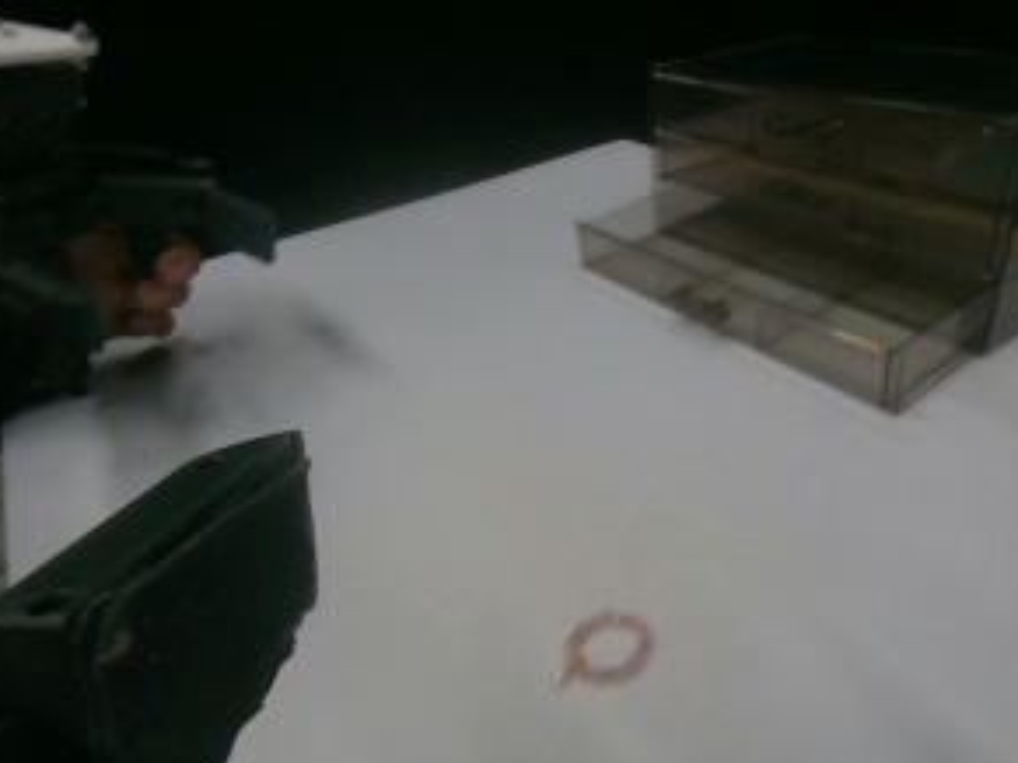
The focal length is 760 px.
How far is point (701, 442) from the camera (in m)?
0.32
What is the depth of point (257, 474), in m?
0.08
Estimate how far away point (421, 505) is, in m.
0.30
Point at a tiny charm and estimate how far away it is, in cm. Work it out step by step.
Position in the image: (603, 673)
Endpoints: (566, 651), (653, 646)
Size in pixels = √((653 − 566)² + (651 − 646)²) = 87 px
Actual size ≈ 2.7 cm
Distance from the camera = focal length × actual size ÷ size in pixels = 760 × 2.7 ÷ 87 = 23.6 cm
